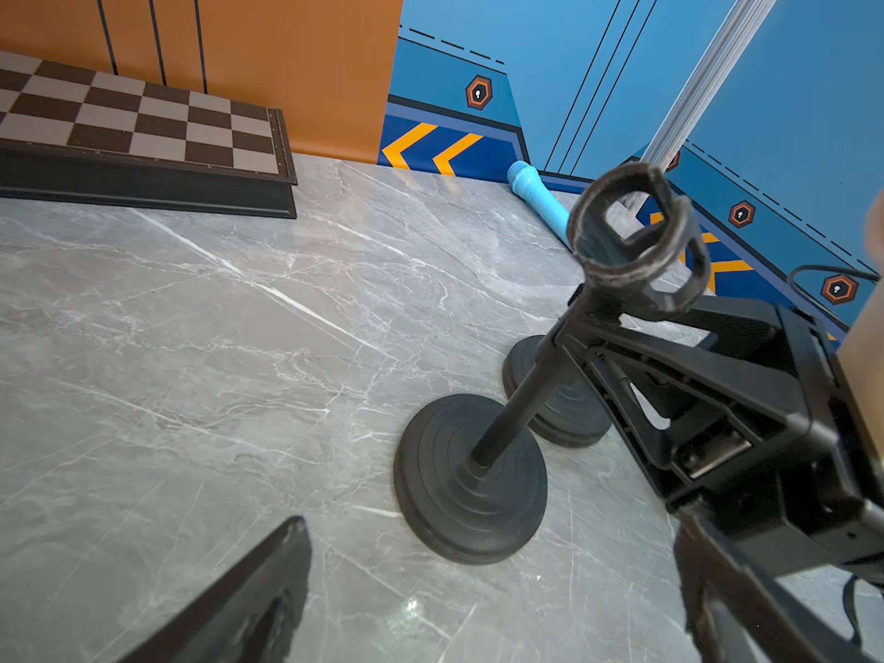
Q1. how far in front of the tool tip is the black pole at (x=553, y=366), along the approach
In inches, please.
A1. About 3 inches along the axis.

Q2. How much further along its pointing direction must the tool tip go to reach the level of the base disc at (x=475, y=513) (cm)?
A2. Roughly 10 centimeters.

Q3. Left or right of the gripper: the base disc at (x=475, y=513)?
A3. Left, no doubt.

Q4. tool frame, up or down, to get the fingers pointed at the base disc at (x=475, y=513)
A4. Go down.

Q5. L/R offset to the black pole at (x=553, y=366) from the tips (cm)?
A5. It's 3 centimeters right.

